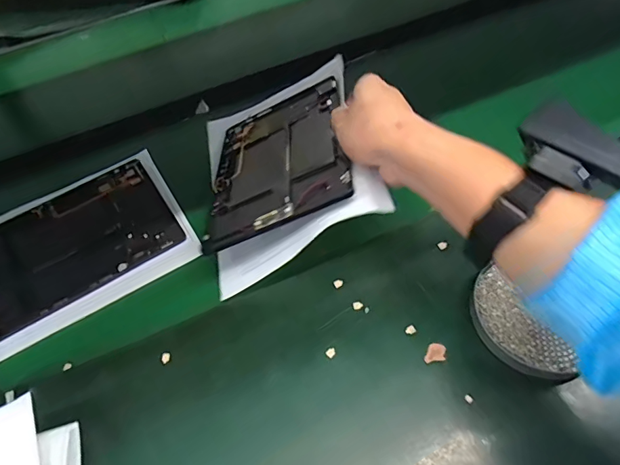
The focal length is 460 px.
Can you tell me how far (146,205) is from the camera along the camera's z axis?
0.53 meters

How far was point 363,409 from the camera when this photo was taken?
38.2cm

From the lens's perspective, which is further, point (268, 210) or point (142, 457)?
point (268, 210)

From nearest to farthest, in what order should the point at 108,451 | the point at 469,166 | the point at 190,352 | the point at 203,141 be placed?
the point at 469,166 → the point at 108,451 → the point at 190,352 → the point at 203,141

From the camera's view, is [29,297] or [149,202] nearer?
[29,297]

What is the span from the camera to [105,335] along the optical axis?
1.447 feet

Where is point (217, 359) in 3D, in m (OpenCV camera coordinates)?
(-0.084, 0.116, 0.413)

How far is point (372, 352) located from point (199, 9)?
30.59 inches

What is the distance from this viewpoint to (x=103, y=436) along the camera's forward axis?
1.186 ft

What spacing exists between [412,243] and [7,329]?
41.3 cm

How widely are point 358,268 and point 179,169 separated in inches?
10.53

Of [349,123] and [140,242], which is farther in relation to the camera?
[140,242]

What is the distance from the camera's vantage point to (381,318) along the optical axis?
42.8 cm

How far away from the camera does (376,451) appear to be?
36.3 centimetres

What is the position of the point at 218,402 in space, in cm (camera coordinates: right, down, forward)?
(-7.9, 14.7, 39.2)

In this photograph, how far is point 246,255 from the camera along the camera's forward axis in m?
0.44

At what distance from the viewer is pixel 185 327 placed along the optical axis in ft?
1.42

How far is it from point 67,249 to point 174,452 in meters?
0.27

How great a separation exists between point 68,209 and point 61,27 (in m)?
0.47

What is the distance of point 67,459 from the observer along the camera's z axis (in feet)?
1.08

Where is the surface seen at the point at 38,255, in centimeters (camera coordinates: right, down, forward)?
(-30.4, 2.5, 50.0)

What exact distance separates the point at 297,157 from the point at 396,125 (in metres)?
0.14

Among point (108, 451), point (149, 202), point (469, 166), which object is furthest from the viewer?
point (149, 202)
